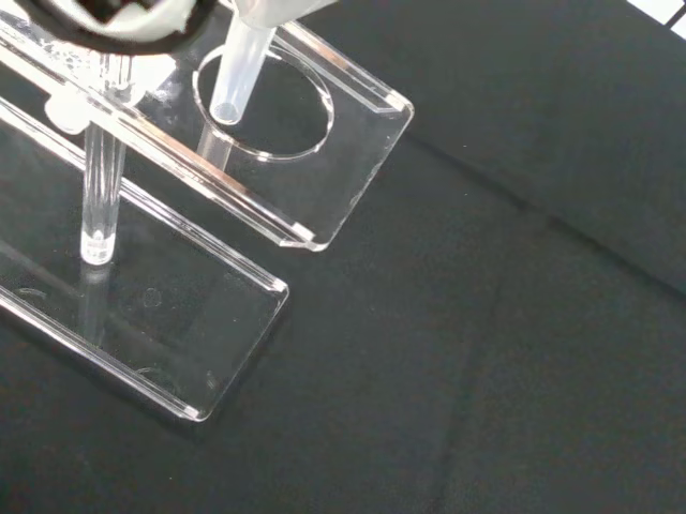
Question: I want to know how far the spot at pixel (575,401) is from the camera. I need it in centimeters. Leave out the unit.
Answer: 43.7

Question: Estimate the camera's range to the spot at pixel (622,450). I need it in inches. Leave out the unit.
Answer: 17.0

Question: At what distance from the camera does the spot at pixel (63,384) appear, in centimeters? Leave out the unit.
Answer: 32.7

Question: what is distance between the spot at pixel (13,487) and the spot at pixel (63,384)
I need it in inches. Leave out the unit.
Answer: 2.0

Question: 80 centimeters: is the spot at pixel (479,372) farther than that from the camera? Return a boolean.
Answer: false

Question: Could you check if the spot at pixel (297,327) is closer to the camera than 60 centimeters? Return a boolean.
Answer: true

